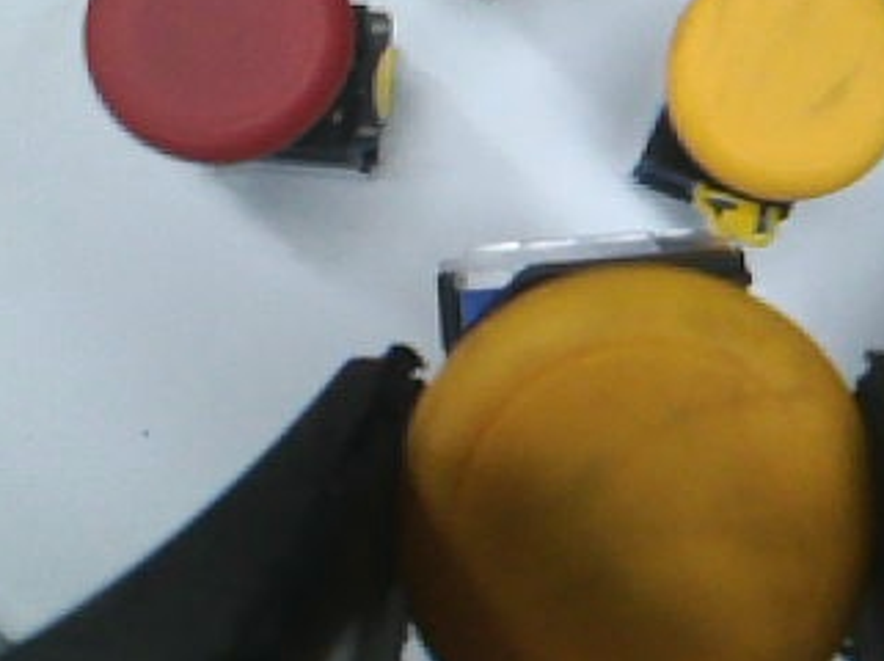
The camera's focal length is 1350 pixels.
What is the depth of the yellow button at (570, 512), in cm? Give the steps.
True size ≈ 3.5 cm
Edges: (406, 512), (868, 512)
Size in pixels = 868 − 406 = 462 px
Distance = focal length × true size ÷ size in pixels = 1350 × 3.5 ÷ 462 = 10.2 cm
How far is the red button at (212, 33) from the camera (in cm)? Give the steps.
True size ≈ 3.8 cm
Edges: (86, 33), (353, 33)
Size in pixels = 353 − 86 = 267 px
Distance = focal length × true size ÷ size in pixels = 1350 × 3.8 ÷ 267 = 19.2 cm
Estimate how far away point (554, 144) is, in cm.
27.8
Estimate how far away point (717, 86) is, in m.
0.205
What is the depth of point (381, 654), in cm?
9.5
